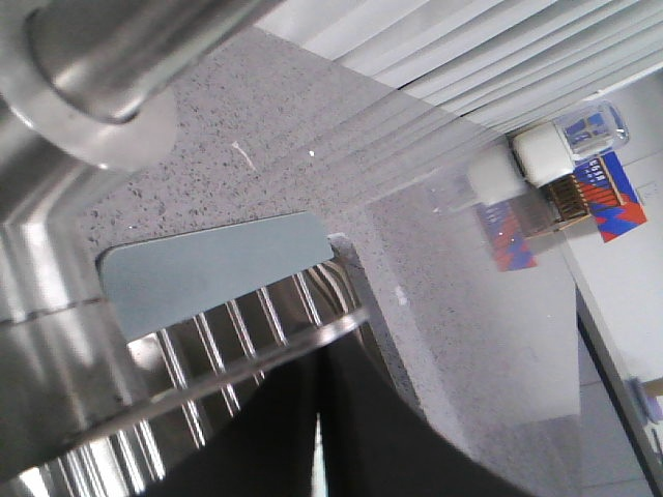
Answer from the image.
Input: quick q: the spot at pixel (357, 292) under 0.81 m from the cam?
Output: yep
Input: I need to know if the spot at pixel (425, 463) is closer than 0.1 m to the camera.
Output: yep
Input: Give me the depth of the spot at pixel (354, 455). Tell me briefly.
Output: Maybe 0.066 m.
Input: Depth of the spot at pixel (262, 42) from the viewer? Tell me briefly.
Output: About 0.409 m.
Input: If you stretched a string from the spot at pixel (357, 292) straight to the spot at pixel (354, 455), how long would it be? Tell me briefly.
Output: That's roughly 0.340 m.
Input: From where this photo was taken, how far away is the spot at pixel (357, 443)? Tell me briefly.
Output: 0.070 m or so.
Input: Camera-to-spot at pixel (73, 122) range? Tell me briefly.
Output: 0.088 m, roughly.
